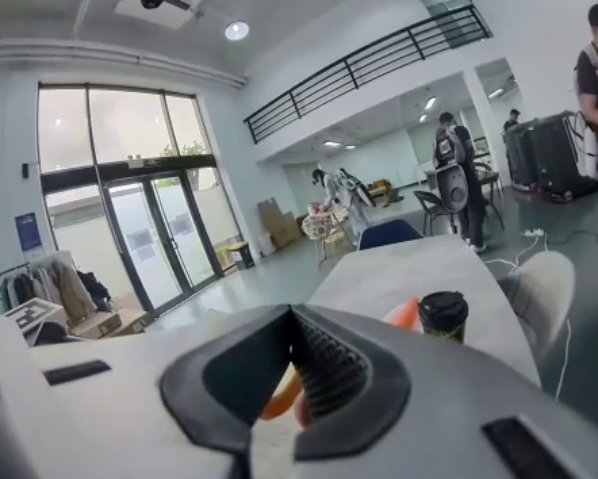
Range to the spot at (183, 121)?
3.752m
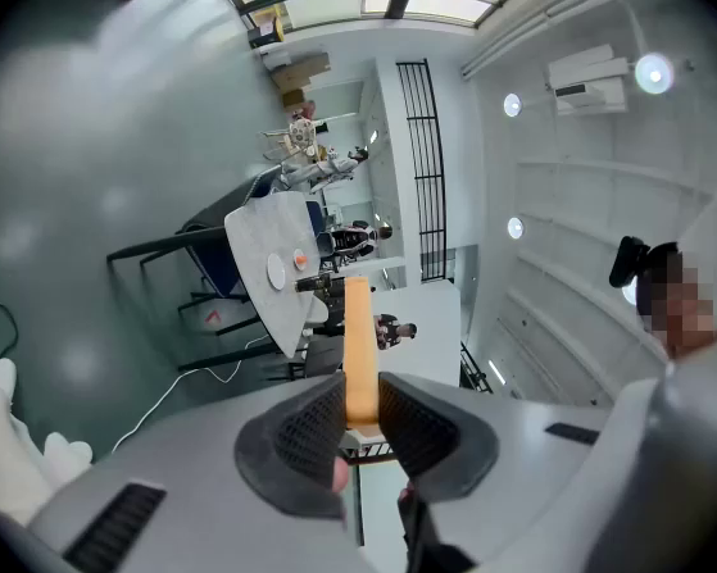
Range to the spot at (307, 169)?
2.787m
